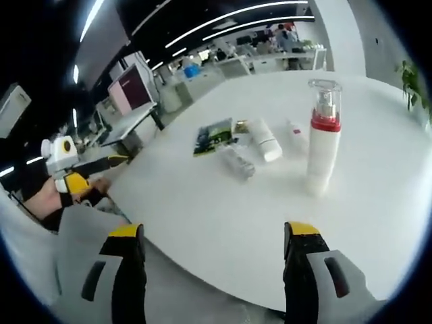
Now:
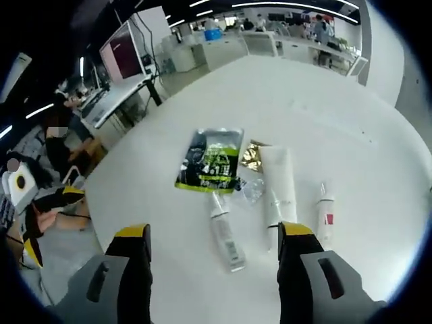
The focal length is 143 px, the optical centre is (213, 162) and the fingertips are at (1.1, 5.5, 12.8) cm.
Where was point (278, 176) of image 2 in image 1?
[258, 129]
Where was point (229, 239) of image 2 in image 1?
[237, 155]
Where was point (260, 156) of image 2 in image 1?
[245, 126]
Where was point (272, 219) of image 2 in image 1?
[262, 150]
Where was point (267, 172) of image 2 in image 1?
[251, 130]
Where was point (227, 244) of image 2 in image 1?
[237, 158]
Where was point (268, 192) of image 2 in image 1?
[254, 137]
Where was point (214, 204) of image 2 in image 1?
[222, 149]
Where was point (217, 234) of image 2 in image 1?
[229, 158]
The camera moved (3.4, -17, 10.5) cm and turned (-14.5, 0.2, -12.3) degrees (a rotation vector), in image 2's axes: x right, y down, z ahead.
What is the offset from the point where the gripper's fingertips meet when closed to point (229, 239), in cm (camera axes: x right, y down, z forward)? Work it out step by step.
Match in image 1: (237, 155)
Lens distortion: noticeable, but triangulation still works here
Corrected for the turn = (237, 155) rotated by (14.5, -0.2, 12.3) degrees = (242, 123)
Shift in y = 123 - 239 = -116 px
Pixels from centre = 123 - 162 = -39 px
Depth = (focal length · move down - pixels from centre · move ahead) / shift = (143 · (-17) - (-39) · 10.5) / (-116) = (-2431 - (-409.5)) / (-116) = -2021.5 / (-116) = 17.4 cm
Right of the camera ≈ 2.2 cm
Down from the camera ≈ 10.5 cm
Offset = (right, down, depth) - fingertips = (2.2, 10.5, 17.4) - (1.1, 5.5, 12.8) = (1.1, 5.0, 4.6) cm
Would closing now pinch that exact spot? no
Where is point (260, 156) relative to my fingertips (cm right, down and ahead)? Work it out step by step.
Match in image 1: (245, 126)
Lens distortion: small
Corrected for the turn = (245, 126) rotated by (14.5, -0.2, 12.3) degrees = (259, 93)
Shift in y = 93 - 156 = -63 px
Pixels from centre = 93 - 162 = -69 px
Depth = (focal length · move down - pixels from centre · move ahead) / shift = (143 · (-17) - (-69) · 10.5) / (-63) = (-2431 - (-724.5)) / (-63) = -1706.5 / (-63) = 27.1 cm
Right of the camera ≈ 9.2 cm
Down from the camera ≈ -1.1 cm
Offset = (right, down, depth) - fingertips = (9.2, -1.1, 27.1) - (1.1, 5.5, 12.8) = (8.1, -6.6, 14.3) cm
Would closing now pinch that exact spot? no
